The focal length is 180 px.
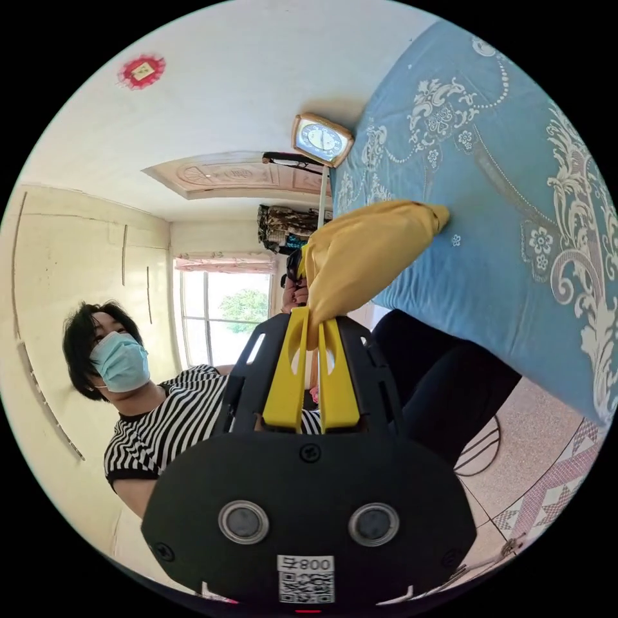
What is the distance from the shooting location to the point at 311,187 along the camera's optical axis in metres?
1.864

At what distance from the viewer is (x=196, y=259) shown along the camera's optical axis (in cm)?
304.5

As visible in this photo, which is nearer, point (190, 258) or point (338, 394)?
point (338, 394)

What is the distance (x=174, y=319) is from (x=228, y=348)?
1435mm

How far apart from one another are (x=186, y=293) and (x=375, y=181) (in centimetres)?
418.3

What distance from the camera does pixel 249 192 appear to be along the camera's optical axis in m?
1.957

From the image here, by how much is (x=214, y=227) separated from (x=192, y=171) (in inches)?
70.99

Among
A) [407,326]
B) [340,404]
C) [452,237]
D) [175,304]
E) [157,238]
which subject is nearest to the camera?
[340,404]

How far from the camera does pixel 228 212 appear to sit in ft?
8.549

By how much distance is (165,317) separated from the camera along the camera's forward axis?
3163 millimetres

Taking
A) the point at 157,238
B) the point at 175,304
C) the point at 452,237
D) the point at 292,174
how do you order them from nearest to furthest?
the point at 452,237 < the point at 292,174 < the point at 157,238 < the point at 175,304

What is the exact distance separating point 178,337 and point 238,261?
2341 millimetres

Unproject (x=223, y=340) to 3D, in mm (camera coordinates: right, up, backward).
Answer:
(-2017, -583, -3836)

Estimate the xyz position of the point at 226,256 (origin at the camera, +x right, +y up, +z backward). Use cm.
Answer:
(-161.3, 111.0, -311.7)

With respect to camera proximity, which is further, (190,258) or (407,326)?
(190,258)

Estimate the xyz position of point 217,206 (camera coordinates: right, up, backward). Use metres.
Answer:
(-1.483, 1.707, -2.333)

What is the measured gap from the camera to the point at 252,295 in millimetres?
3575

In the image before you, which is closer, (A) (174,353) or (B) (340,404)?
(B) (340,404)

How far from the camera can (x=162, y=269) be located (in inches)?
112.90

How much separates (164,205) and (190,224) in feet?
3.026

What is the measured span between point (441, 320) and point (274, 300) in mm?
3414

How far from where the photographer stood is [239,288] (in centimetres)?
350.5

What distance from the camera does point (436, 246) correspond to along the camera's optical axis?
1.031 feet
